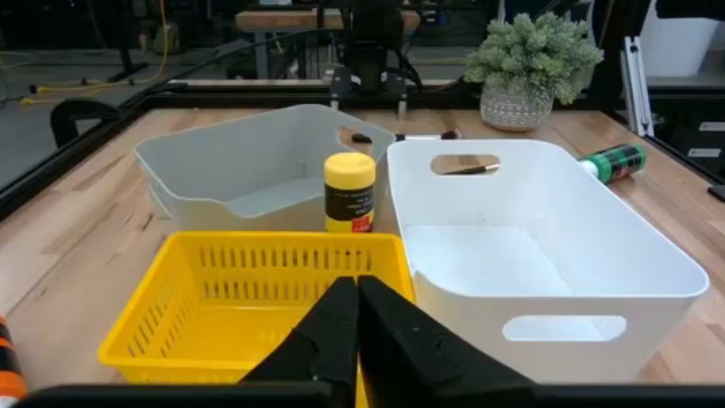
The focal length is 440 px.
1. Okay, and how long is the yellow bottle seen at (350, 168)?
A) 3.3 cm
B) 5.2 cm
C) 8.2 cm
B
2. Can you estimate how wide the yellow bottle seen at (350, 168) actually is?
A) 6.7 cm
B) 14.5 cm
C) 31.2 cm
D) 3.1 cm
D
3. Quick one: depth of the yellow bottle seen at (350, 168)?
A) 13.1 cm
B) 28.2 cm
B
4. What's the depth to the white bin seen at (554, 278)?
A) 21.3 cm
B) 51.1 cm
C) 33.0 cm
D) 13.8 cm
C
